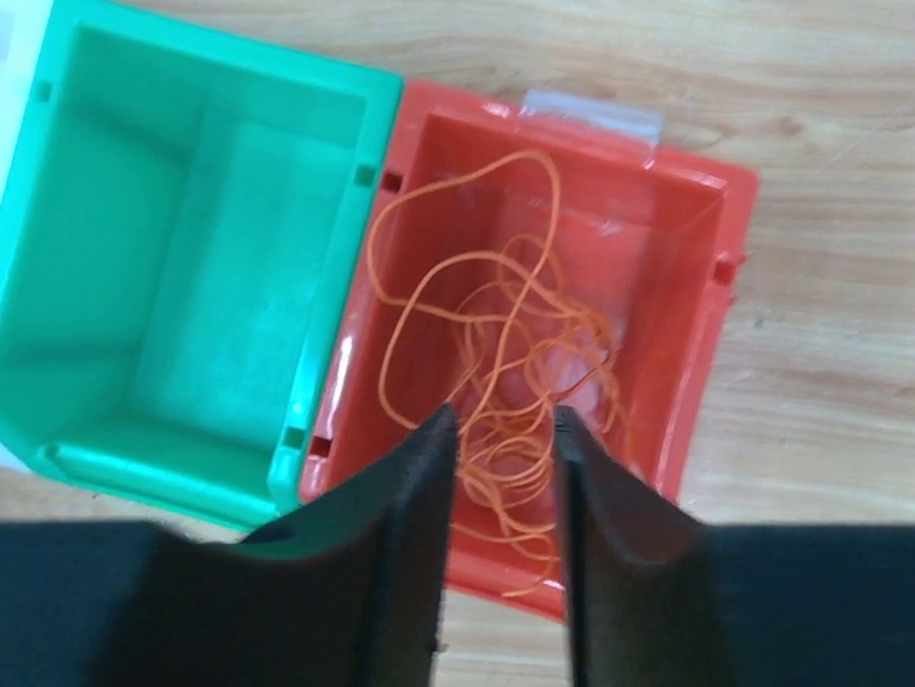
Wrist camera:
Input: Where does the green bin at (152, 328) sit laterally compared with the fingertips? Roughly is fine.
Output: Best guess: 0.17m left.
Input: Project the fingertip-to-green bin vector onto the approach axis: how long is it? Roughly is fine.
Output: About 0.10m.
